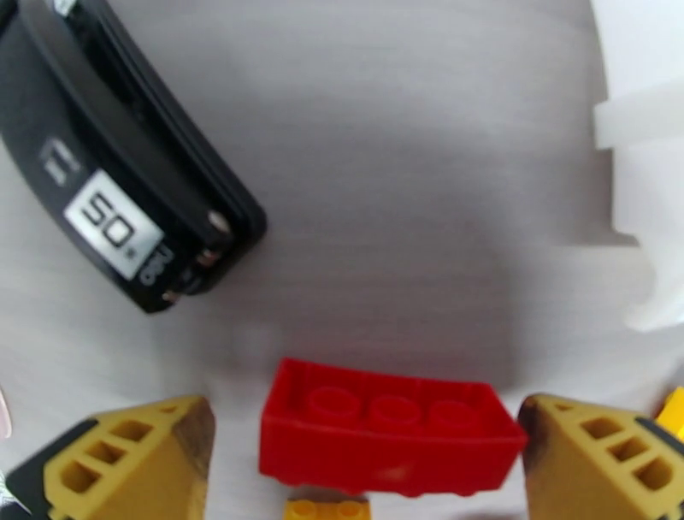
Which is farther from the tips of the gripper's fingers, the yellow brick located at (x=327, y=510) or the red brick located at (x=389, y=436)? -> The yellow brick
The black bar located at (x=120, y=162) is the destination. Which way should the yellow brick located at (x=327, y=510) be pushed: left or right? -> Left
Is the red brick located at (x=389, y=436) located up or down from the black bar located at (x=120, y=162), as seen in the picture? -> Down
